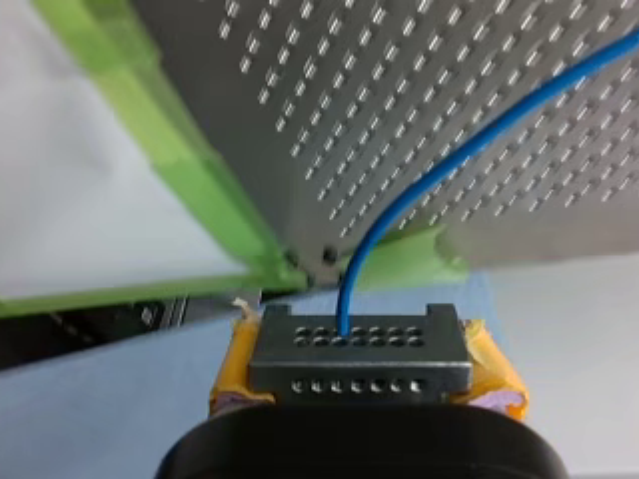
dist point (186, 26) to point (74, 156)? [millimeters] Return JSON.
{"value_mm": 128}
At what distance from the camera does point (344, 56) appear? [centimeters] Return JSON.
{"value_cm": 28.2}
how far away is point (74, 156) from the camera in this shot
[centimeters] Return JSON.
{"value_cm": 36.4}
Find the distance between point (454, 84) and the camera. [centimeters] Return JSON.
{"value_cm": 28.8}
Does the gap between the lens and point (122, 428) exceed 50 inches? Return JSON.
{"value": false}
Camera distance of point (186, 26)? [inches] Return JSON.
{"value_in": 11.0}
